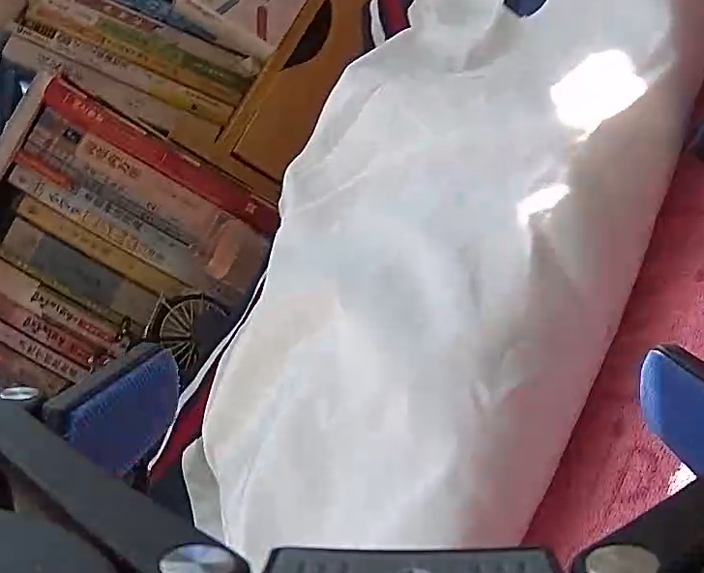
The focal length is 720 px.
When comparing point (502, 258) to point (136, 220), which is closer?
point (502, 258)

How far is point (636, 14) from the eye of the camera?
0.648 feet

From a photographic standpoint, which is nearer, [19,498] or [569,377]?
[19,498]

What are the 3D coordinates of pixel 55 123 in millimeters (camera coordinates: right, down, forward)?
(-235, -121, 526)

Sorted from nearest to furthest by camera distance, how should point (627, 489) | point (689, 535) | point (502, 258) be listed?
point (689, 535), point (627, 489), point (502, 258)

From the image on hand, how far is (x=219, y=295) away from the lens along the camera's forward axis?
56.0cm

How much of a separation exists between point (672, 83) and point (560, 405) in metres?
0.095

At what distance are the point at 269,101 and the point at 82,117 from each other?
5.73 inches

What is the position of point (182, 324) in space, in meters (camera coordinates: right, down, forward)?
(-0.132, 0.032, 0.553)

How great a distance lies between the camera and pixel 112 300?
1.843 ft

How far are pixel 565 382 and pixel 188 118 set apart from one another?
1.616ft

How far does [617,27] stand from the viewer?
0.661 ft

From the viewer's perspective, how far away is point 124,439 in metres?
0.117

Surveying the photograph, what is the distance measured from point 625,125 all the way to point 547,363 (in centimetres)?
6.8

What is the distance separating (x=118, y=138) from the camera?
523mm

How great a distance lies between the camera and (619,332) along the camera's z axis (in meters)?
0.187

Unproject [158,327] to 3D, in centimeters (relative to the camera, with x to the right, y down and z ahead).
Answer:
(-15.0, 3.4, 54.8)

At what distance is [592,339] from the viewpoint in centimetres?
17.3

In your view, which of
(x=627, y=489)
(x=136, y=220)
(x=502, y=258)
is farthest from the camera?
(x=136, y=220)

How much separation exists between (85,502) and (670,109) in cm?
17.6

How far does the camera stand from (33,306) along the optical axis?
1.730 ft

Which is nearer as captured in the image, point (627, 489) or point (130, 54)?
point (627, 489)

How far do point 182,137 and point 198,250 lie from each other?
89 millimetres
